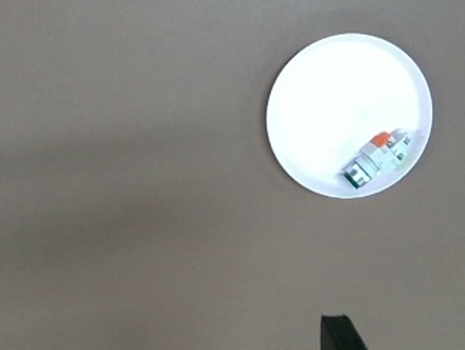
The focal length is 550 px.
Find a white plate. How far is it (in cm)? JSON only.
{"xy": [351, 87], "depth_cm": 62.2}
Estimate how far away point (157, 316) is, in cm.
67.3
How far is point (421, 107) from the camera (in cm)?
61.9
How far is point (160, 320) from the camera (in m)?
0.67
